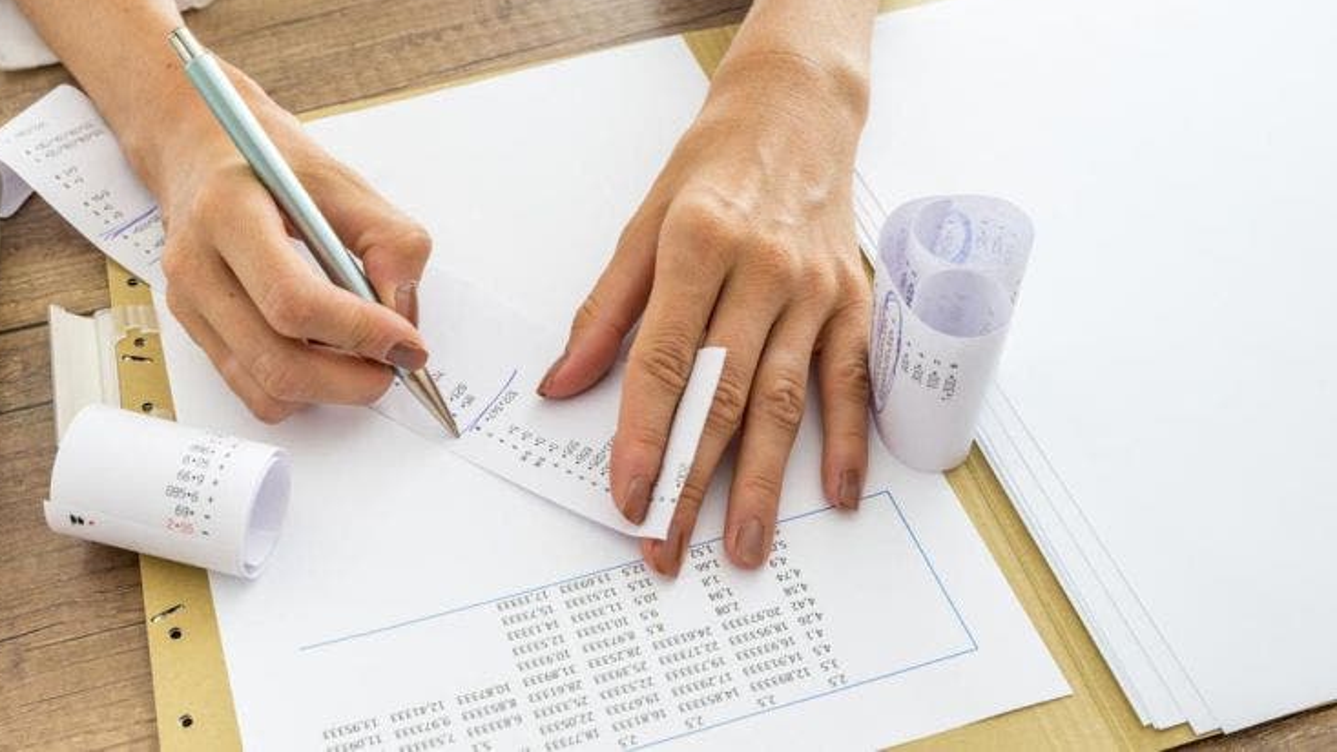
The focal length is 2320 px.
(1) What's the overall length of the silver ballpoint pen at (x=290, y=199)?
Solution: ~14.3cm
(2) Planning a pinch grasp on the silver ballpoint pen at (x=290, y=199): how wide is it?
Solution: ~0.9cm
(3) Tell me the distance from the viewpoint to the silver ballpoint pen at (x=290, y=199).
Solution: ~67.5cm
